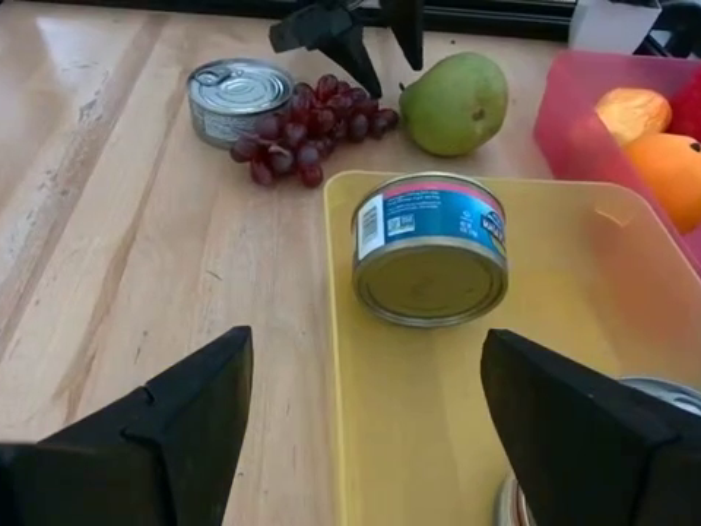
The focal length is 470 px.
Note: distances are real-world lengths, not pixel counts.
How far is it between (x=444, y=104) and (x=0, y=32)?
453 mm

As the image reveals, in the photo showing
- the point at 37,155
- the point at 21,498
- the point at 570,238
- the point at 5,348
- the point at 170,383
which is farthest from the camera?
the point at 37,155

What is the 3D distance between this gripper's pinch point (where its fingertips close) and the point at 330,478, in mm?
139

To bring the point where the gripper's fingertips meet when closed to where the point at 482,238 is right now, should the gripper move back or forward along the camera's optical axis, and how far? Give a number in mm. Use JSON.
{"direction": "forward", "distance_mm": 120}

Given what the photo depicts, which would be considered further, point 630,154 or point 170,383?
point 630,154

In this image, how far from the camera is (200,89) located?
0.363m

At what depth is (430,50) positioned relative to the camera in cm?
52.6

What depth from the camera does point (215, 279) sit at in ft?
0.940

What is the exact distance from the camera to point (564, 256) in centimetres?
30.0

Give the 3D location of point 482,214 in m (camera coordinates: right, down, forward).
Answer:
(0.064, -0.024, 0.236)

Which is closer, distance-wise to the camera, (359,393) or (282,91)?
(359,393)

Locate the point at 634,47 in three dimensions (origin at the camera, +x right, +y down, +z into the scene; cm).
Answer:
(30.0, -22.8, 51.7)

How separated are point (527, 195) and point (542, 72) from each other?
315mm

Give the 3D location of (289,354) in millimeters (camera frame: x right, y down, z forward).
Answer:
(-34, 51, 260)

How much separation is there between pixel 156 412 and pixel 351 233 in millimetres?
220

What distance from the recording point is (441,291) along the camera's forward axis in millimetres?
250

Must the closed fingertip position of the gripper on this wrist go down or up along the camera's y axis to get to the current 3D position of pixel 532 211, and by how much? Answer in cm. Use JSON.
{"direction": "up", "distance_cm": 4.9}

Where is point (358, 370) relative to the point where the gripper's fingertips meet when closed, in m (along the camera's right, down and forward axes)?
(0.001, 0.040, 0.149)

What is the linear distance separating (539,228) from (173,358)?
224 millimetres

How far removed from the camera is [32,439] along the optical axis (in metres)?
0.213

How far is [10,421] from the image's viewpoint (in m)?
0.217

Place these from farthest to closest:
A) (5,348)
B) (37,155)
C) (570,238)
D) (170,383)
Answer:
1. (37,155)
2. (570,238)
3. (5,348)
4. (170,383)

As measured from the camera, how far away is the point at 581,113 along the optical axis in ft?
1.165

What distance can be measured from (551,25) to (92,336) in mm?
589

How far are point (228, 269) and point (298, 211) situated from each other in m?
0.071

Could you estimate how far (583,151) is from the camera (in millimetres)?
354
